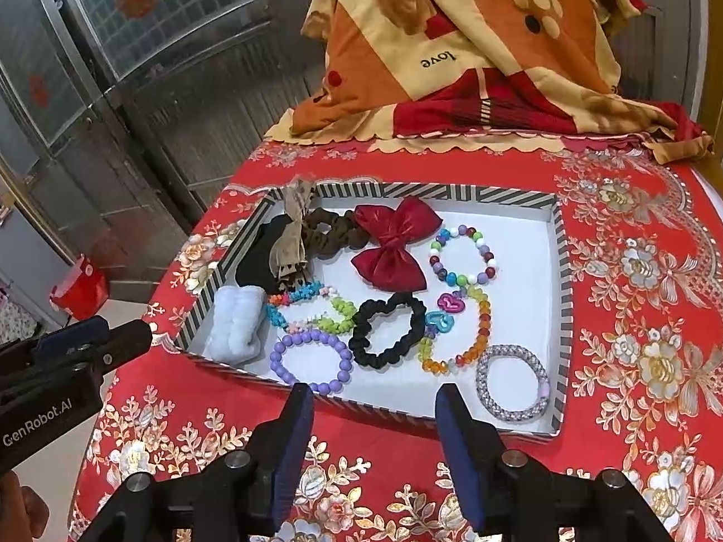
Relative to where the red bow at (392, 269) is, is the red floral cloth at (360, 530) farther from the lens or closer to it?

closer

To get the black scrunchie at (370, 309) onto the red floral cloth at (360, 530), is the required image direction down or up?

down

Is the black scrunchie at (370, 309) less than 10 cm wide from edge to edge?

yes

